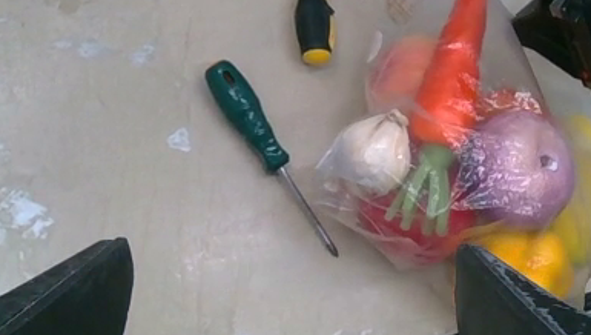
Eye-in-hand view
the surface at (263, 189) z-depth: 47.8 cm
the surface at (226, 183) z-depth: 47.2 cm
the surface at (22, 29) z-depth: 46.7 cm
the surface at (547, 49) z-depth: 47.0 cm
